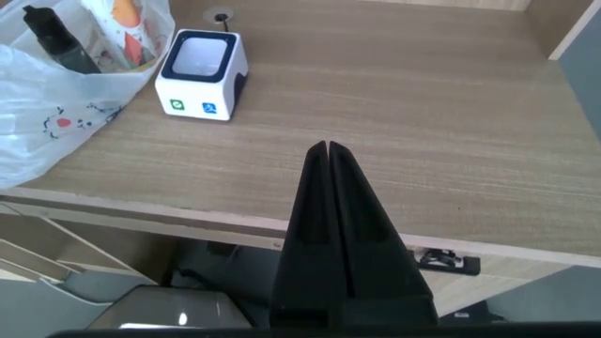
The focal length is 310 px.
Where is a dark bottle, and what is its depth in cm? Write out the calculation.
Location: (57, 40)
Endpoints: (47, 51), (70, 33)
Size in pixels = sqrt((70 - 47)^2 + (51 - 33)^2) = 29 px
Physical size ≈ 3.4 cm
Depth = focal length * physical size / size in pixels = 310 * 3.4 / 29 = 36.3 cm
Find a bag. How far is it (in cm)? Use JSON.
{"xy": [59, 102], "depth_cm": 36.0}
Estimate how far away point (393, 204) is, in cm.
36.2
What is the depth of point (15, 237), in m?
0.79
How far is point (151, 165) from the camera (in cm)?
38.7
